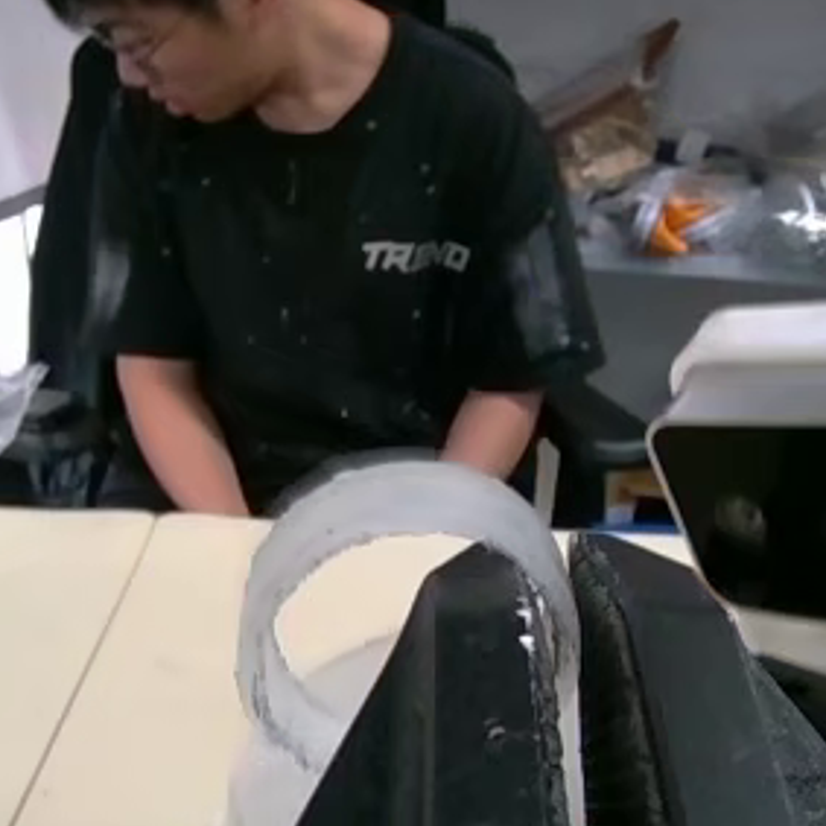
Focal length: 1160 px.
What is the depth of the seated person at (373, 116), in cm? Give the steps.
Real size ≈ 35.9 cm
Endpoints: (114, 167), (515, 89)
Size in the image = sqrt((515 - 114)^2 + (167 - 89)^2) = 409 px
Depth = focal length * real size / size in the image = 1160 * 35.9 / 409 = 101.8 cm
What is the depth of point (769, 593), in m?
0.188
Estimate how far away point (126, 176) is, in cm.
101.9
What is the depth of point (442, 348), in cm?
105.3
